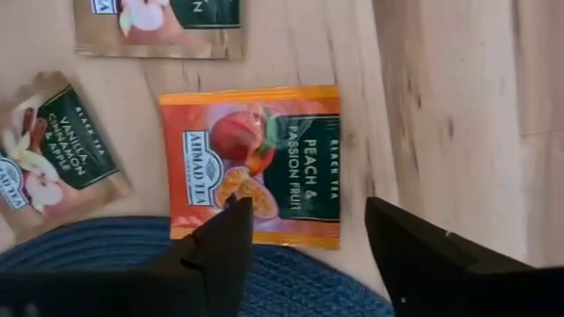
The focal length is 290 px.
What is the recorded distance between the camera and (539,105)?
10.3cm

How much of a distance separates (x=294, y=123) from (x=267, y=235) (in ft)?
0.16

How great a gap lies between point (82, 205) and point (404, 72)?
6.46 inches

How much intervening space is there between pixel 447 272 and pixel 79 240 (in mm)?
166

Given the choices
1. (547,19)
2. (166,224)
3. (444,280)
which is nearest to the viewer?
(444,280)

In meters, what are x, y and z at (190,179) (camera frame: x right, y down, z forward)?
(-0.041, 0.008, 0.125)

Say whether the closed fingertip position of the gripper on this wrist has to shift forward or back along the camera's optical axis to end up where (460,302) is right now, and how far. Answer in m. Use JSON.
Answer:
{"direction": "back", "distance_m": 0.051}

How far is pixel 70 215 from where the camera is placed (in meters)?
0.15

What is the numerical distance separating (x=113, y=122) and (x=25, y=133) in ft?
0.16

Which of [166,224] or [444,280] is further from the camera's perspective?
[166,224]

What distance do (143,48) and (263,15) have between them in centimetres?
5.6

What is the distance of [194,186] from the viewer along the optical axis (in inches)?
4.94

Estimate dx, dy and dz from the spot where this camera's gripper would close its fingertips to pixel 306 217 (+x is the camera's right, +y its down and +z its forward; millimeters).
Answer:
(-2, 5, 9)

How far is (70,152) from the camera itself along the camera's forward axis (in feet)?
0.46

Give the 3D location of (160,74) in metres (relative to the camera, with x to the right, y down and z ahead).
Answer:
(-0.055, -0.038, 0.127)

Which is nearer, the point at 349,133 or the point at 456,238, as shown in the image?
the point at 456,238

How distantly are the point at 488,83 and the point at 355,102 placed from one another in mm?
48

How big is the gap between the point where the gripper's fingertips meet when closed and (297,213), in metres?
0.01

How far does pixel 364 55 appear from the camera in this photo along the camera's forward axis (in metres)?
0.11

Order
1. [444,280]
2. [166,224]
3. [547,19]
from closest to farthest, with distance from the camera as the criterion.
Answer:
[444,280]
[547,19]
[166,224]

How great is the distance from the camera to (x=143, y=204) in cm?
14.0

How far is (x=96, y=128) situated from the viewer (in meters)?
0.14

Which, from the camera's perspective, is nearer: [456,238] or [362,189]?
[456,238]

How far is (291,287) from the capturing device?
0.13m

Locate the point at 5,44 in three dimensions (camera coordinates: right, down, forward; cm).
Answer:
(-13.6, -5.6, 13.9)

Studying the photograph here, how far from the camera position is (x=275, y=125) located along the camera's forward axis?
115 millimetres

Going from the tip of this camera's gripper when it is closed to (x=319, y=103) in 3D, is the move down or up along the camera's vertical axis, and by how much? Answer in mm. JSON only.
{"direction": "up", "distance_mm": 41}
